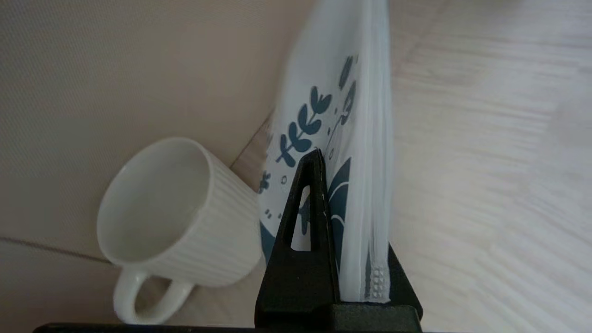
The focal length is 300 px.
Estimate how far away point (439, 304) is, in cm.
20.1
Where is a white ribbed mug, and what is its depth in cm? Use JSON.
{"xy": [177, 220], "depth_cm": 24.1}
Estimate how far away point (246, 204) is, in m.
0.225
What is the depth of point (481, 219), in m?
0.217
